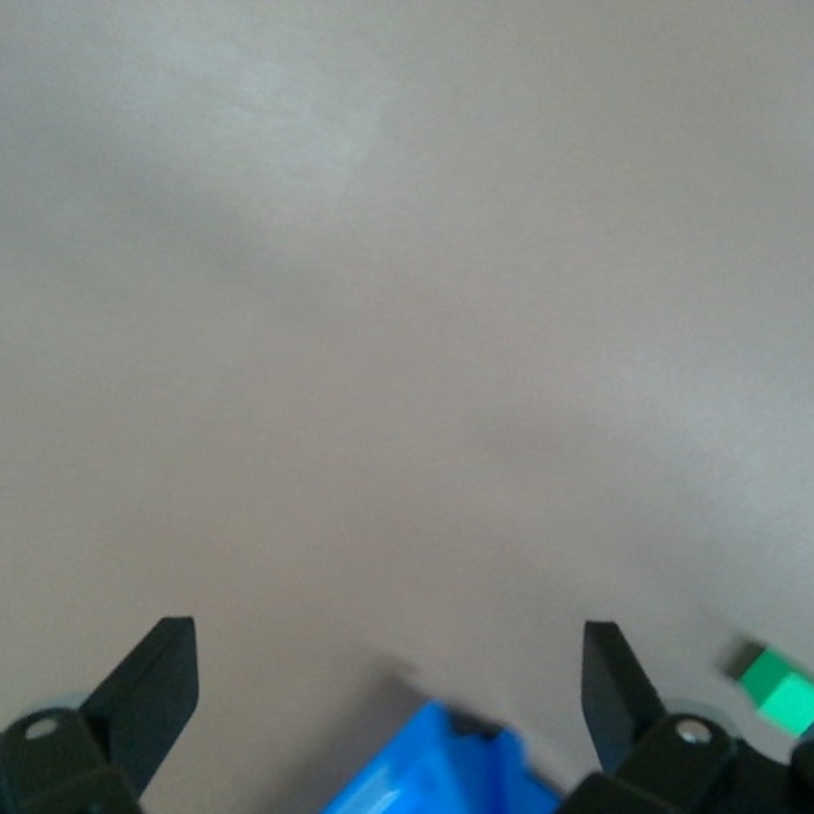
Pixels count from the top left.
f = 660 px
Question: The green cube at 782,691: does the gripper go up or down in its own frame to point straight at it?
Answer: The gripper should go down.

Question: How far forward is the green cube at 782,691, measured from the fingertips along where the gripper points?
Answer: Approx. 25.8 centimetres.

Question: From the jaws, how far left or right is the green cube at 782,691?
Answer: For the green cube at 782,691: 24.3 centimetres right.

